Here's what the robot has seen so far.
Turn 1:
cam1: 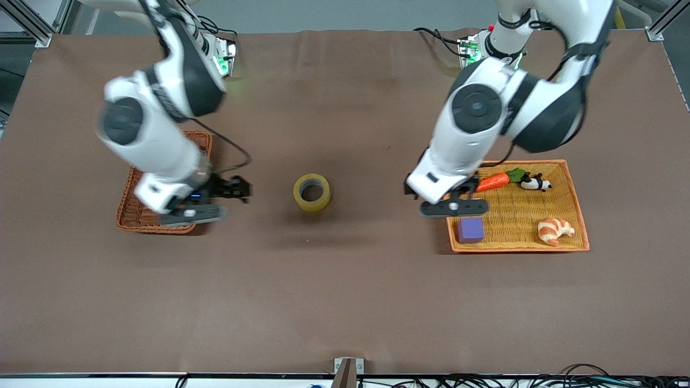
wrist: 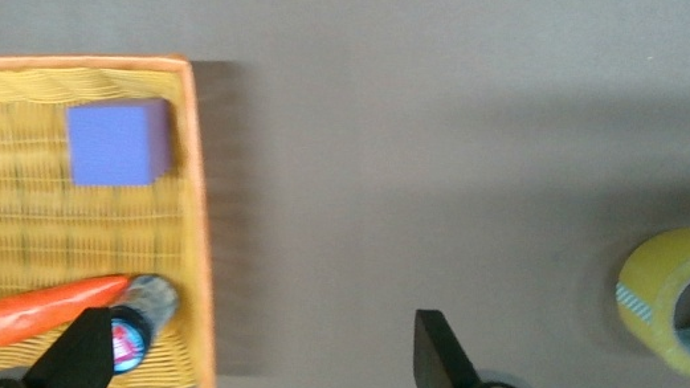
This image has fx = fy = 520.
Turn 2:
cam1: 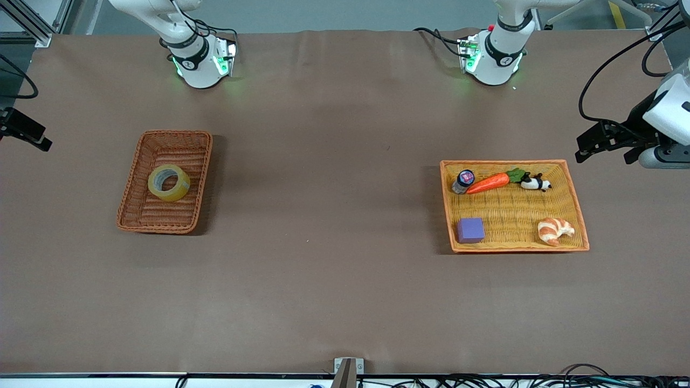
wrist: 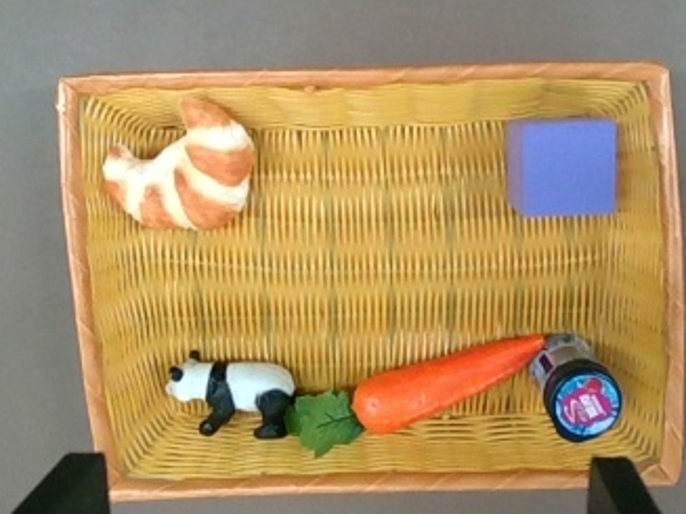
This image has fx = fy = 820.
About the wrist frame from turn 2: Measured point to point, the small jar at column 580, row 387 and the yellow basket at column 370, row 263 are 172 mm apart.
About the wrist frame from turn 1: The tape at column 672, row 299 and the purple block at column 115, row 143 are 433 mm apart.
